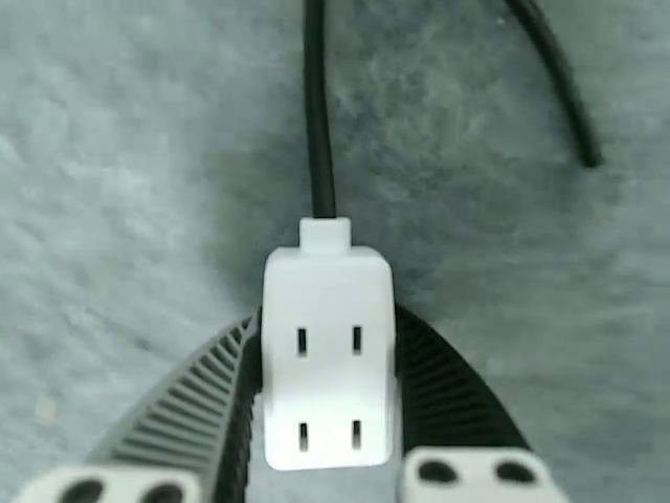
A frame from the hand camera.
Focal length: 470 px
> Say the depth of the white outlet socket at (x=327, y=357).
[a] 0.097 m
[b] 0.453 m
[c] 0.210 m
a
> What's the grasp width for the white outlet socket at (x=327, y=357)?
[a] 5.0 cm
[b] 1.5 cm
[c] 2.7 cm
c
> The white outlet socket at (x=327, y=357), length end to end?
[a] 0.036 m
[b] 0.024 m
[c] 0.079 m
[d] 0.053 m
d
